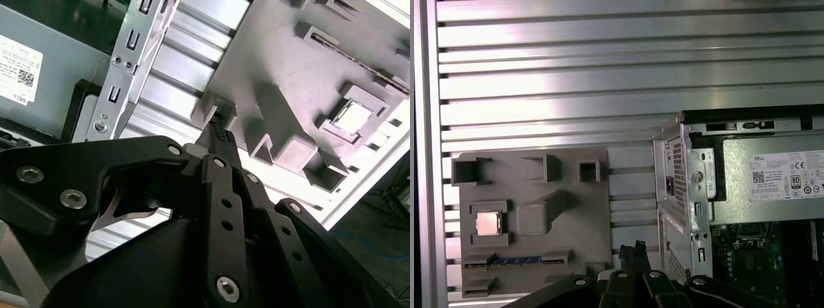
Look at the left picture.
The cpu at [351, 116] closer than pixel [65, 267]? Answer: no
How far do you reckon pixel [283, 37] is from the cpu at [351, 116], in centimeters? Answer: Close to 12.8 centimeters.
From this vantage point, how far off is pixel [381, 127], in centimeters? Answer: 39.7 centimeters, roughly.
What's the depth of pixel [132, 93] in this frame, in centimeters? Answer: Depth: 36.2 centimeters.
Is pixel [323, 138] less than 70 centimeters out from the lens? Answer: yes
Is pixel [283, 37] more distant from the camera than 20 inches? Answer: no
